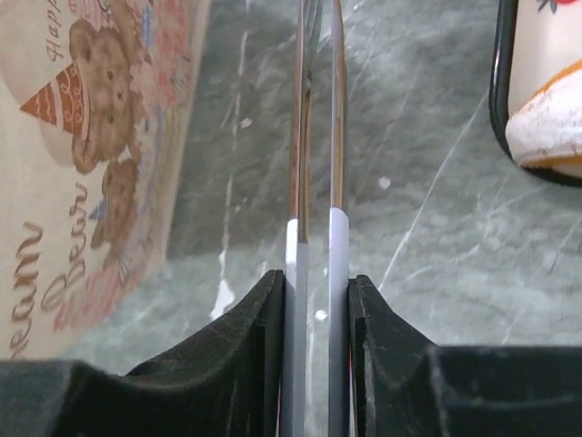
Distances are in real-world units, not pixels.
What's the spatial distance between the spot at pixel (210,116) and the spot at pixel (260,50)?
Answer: 6.1 centimetres
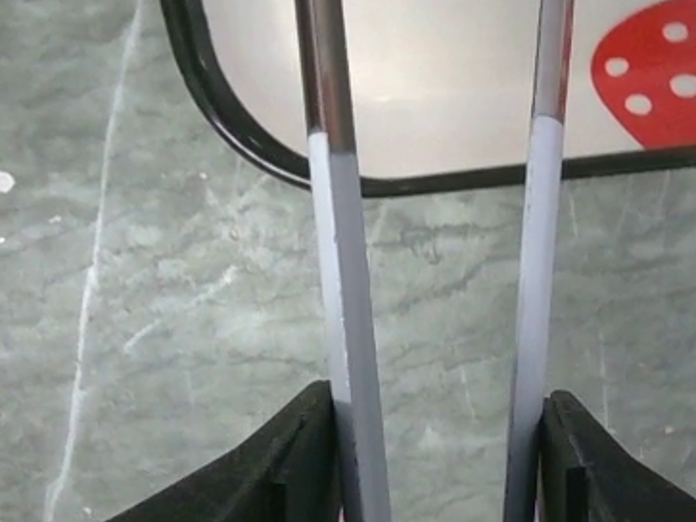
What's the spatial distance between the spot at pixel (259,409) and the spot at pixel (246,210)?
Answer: 6.6 centimetres
